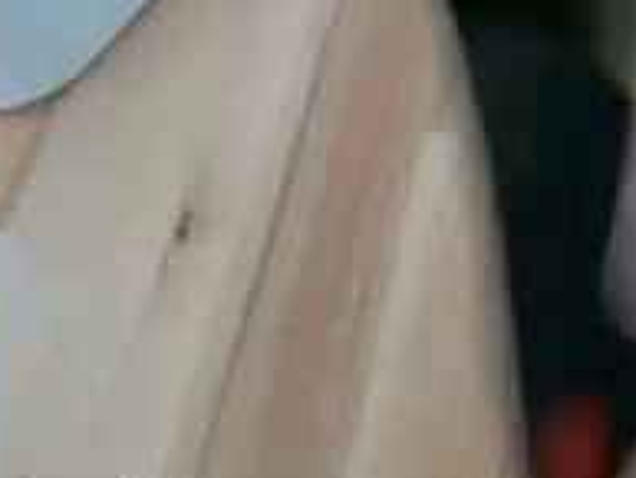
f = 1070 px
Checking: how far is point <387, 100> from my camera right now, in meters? About 0.288 m.
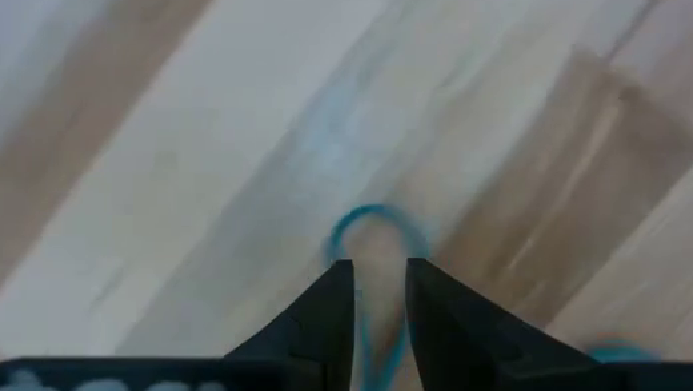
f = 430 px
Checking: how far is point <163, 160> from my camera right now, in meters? About 0.130 m.
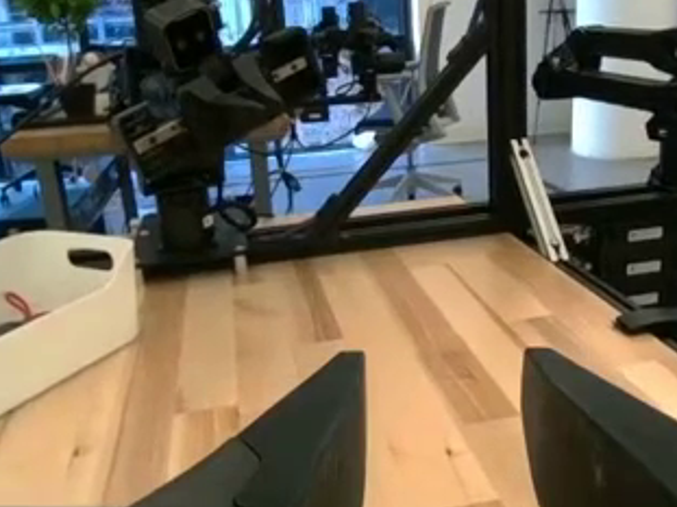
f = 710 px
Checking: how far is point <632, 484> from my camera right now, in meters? About 0.069 m.
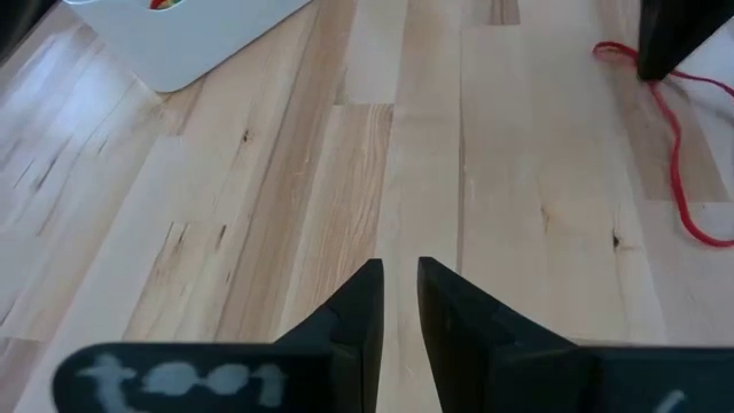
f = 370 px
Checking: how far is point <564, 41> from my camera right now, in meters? About 0.259 m.
